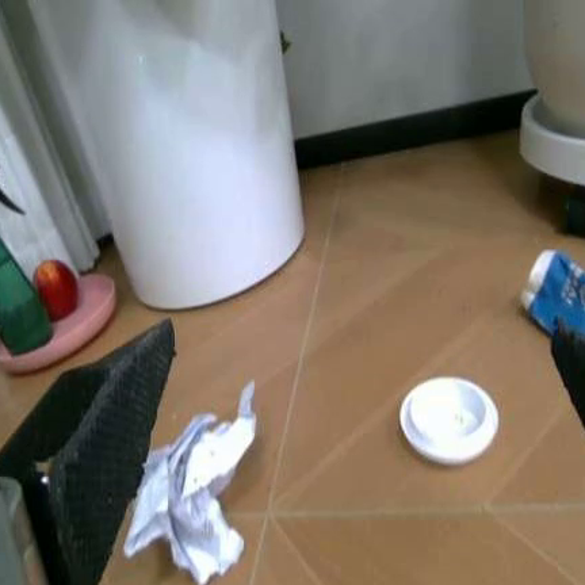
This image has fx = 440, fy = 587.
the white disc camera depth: 46.5 cm.
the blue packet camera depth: 49.8 cm.
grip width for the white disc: 9.8 cm.
